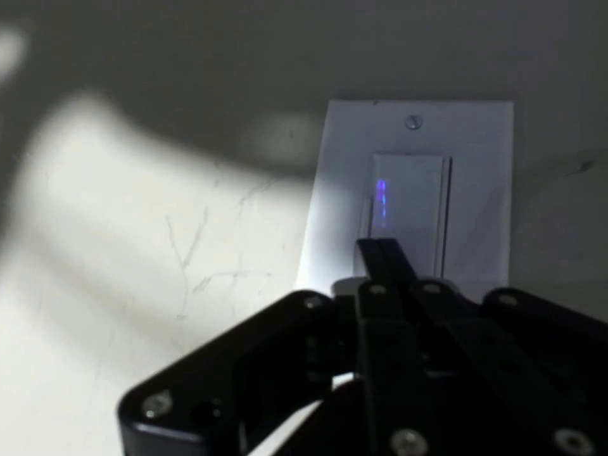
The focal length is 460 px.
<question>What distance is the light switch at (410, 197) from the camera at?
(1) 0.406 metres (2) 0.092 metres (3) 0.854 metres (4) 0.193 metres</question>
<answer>4</answer>
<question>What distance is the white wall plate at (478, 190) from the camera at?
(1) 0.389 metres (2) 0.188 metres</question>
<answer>2</answer>
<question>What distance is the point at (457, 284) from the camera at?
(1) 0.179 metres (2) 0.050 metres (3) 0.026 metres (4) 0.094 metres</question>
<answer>1</answer>
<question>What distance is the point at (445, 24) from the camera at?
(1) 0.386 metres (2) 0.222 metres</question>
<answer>2</answer>
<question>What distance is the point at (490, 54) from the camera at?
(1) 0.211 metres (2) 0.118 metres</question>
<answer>1</answer>
